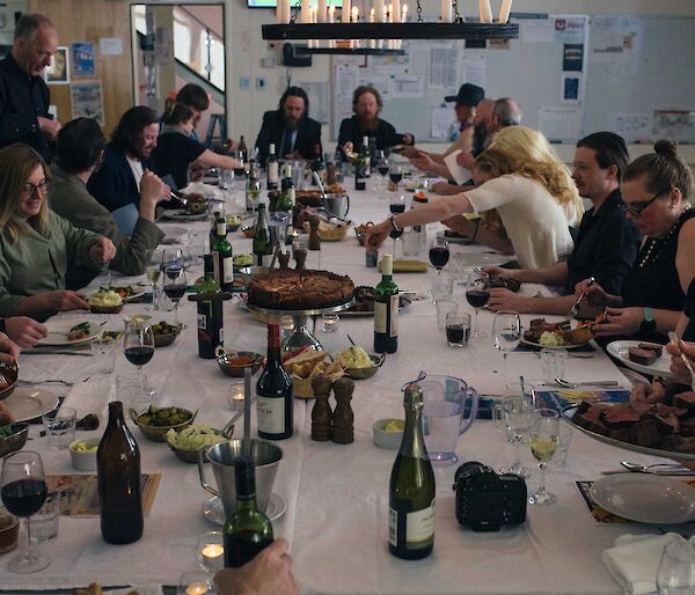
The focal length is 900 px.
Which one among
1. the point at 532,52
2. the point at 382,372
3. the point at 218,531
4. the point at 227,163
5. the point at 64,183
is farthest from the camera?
the point at 532,52

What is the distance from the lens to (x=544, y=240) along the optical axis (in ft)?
12.3

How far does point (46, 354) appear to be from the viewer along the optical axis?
245 centimetres

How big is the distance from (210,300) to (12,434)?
73 centimetres

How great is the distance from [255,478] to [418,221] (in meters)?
2.28

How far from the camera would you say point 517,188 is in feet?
11.9

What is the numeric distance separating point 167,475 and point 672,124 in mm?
7209

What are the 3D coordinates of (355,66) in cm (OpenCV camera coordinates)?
(7, -204, 796)

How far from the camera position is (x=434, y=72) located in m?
7.95

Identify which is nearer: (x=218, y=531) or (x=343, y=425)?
(x=218, y=531)

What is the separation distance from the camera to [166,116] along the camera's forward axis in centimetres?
641

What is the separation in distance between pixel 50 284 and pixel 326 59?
523 cm

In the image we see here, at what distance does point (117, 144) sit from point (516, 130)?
2112 millimetres

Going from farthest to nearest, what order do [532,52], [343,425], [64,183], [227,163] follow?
[532,52]
[227,163]
[64,183]
[343,425]

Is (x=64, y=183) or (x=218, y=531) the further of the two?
(x=64, y=183)

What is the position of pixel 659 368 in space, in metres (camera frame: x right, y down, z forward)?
(0.80, 0.18, 2.31)

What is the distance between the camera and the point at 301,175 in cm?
584

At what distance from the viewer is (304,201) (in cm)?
491

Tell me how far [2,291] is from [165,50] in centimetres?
619

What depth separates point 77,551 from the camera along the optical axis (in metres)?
1.46

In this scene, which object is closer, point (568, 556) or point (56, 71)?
point (568, 556)

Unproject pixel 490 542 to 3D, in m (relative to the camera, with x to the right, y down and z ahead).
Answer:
(0.24, 0.41, 1.52)

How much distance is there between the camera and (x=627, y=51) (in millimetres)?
7785
